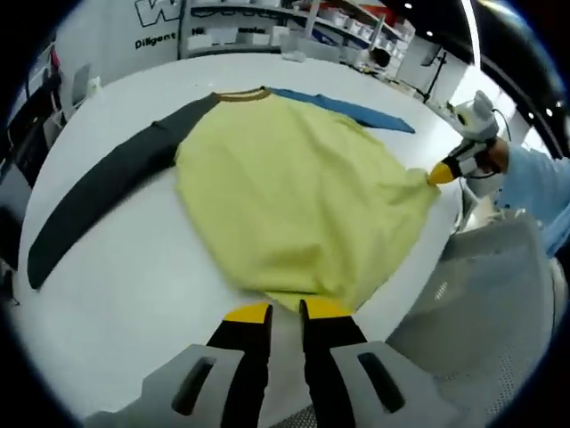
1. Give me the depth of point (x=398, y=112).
54.2 centimeters
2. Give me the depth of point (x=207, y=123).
24.1 centimeters
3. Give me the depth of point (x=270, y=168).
20.9 centimeters
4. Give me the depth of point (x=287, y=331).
12.0 centimeters
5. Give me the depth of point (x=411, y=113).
62.8 centimeters
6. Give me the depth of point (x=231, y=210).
16.8 centimeters
